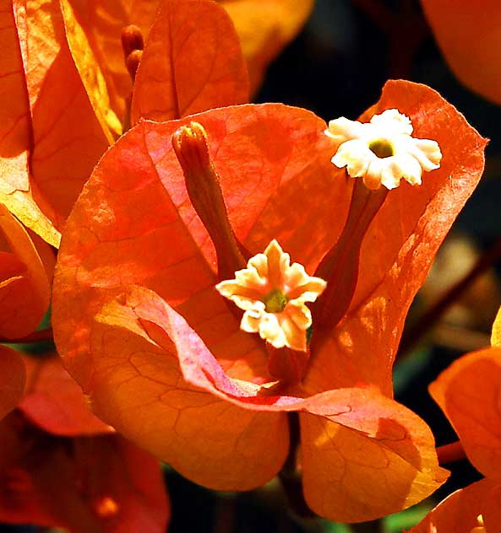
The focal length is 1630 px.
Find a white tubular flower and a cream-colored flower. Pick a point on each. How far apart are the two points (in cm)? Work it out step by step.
White tubular flower: pixel (383, 150), depth: about 15.6 cm
Cream-colored flower: pixel (274, 297), depth: about 15.1 cm
Gap in the image plane: about 1.8 cm
Depth gap = 15.6 - 15.1 = 0.5 cm
Distance = sqrt(gap in the image plane^2 + depth gap^2) = sqrt(1.8^2 + 0.5^2) = 1.9 cm
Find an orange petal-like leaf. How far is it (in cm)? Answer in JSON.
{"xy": [402, 243], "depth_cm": 15.7}
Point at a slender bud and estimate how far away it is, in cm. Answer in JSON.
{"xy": [208, 196], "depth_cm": 15.3}
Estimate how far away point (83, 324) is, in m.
0.154
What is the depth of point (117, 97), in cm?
18.1
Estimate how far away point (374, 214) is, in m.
0.157
